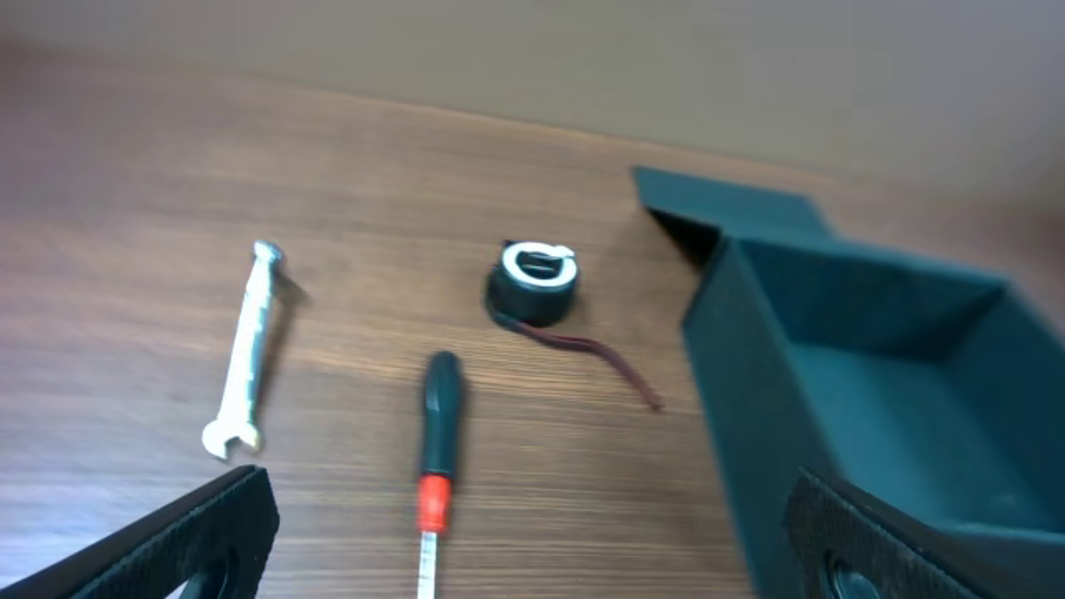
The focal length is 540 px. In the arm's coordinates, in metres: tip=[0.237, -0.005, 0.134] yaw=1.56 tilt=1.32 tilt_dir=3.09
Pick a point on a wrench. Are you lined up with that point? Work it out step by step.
Wrench: pixel (230, 426)
Going straight down, the gripper lands: below the image
Gap right in the image ≈ -0.117 m
Gap up in the image ≈ 0.101 m
Image right, in the arm's axes = (cos(yaw), sin(yaw)) = (cos(1.56), sin(1.56)) = (0.011, 1.000)
Image up, in the arm's axes = (-sin(yaw), cos(yaw)) = (-1.000, 0.011)
Move = gap right * image right + gap up * image up = -0.117 * (0.011, 1.000) + 0.101 * (-1.000, 0.011) = (-0.102, -0.116) m
New position = tip + move = (0.237, -0.005) + (-0.102, -0.116) = (0.135, -0.121) m
Distance to move = sqrt((-0.102)^2 + (-0.116)^2) = 0.154 m
Lined up (within 0.02 m)? 0.154 >= 0.02, so no
